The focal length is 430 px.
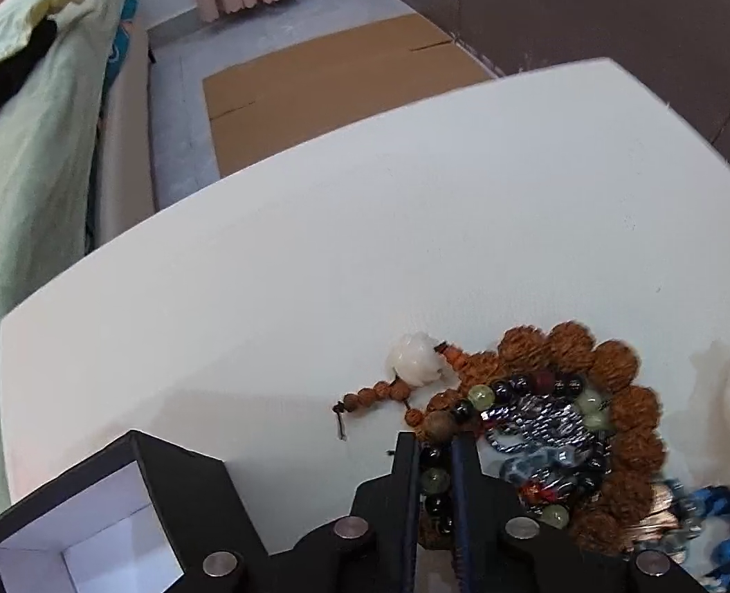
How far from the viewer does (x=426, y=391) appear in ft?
0.499

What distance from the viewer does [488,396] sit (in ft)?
0.441

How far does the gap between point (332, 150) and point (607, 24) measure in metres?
0.671

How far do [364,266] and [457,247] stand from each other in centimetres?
4.0

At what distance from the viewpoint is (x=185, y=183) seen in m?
0.889

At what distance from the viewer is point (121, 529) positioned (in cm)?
13.5

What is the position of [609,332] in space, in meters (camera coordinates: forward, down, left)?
(0.152, 0.013, -0.098)

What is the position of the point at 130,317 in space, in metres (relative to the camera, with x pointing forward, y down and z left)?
(0.184, 0.007, 0.114)

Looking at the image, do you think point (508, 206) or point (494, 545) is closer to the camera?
point (494, 545)

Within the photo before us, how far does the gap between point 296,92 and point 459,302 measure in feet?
3.283

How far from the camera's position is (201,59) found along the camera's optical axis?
1181 millimetres

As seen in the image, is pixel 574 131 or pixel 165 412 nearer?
pixel 165 412

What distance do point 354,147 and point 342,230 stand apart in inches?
2.16

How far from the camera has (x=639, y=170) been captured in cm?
18.8

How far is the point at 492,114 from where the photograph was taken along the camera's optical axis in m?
0.216

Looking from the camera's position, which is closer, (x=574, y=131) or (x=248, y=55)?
(x=574, y=131)

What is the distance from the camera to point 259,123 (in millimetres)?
948
